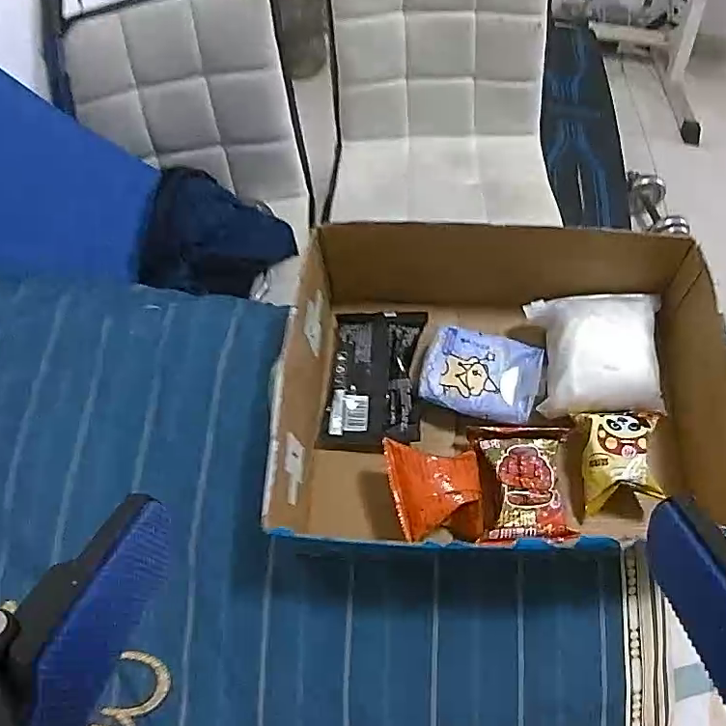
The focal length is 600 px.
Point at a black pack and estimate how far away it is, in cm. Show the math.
Location: (368, 375)
Opposite edges: (368, 451), (377, 313)
Apparent size = √((377 − 368)² + (451 − 313)²) = 138 px
Physical size ≈ 12.3 cm
Depth = focal length × physical size / apparent size = 600 × 12.3 / 138 = 53.5 cm
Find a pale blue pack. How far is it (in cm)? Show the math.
Location: (481, 372)
Opposite edges: (422, 363), (541, 388)
Apparent size = √((541 − 422)² + (388 − 363)²) = 122 px
Physical size ≈ 10.2 cm
Depth = focal length × physical size / apparent size = 600 × 10.2 / 122 = 50.2 cm
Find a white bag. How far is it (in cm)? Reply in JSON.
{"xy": [601, 352], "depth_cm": 46.8}
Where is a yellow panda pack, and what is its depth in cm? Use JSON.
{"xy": [621, 447], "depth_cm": 43.6}
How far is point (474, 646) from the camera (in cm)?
40.8
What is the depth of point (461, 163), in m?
1.099
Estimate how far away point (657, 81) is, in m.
1.916
